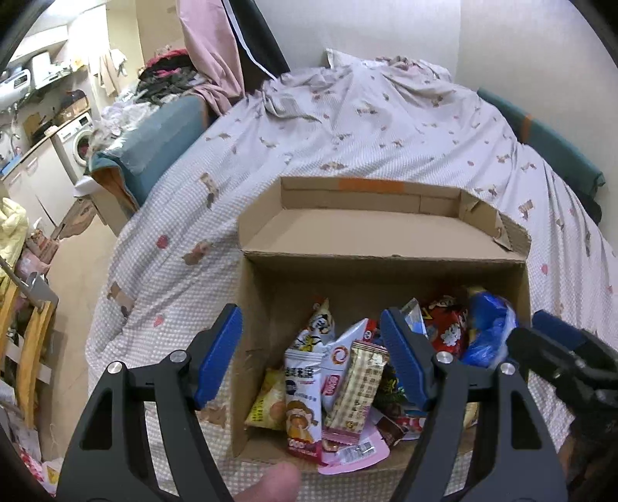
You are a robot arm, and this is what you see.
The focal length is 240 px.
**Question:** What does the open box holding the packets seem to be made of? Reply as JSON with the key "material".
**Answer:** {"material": "cardboard"}

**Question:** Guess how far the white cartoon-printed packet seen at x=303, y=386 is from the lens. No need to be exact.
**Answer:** 162 millimeters

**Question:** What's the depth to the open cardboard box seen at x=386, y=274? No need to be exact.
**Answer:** 224 millimeters

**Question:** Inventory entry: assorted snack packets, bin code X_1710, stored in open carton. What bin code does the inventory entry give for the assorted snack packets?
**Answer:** X_1710

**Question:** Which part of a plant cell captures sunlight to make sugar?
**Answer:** The chloroplast

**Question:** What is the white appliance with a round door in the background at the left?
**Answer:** A washing machine

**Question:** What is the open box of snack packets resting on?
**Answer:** A bed with a patterned cover

